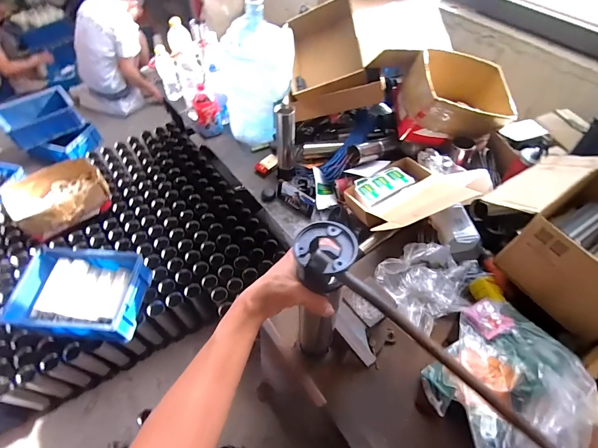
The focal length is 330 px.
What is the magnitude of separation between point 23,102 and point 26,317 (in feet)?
5.44

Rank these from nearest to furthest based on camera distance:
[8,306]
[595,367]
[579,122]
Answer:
[595,367] < [579,122] < [8,306]

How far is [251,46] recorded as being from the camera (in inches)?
49.86

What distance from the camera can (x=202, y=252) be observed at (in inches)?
59.36

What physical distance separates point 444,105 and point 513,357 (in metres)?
0.75

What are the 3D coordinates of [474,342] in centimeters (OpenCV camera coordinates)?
(39.7, 26.9, 73.9)

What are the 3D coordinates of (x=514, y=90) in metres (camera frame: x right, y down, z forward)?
(0.889, -0.553, 1.368)

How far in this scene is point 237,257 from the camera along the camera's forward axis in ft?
4.79

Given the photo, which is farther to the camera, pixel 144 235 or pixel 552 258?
pixel 144 235

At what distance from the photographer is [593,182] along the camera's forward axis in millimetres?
831

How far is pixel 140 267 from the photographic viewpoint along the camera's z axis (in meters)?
1.31

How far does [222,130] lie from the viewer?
5.056ft

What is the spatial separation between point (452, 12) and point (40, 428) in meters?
2.50

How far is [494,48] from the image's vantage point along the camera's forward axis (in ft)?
4.48

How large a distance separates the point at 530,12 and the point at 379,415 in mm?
1583

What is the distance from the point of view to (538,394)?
0.63 metres

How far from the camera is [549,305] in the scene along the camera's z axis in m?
0.76

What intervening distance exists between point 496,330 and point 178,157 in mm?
1709

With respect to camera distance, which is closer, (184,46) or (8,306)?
(8,306)

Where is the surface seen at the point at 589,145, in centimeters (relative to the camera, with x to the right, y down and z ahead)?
(78.5, -21.3, 89.1)

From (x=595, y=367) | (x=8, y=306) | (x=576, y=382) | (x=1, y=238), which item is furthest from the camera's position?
(x=1, y=238)

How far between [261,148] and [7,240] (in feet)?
4.19

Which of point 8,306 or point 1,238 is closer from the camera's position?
point 8,306
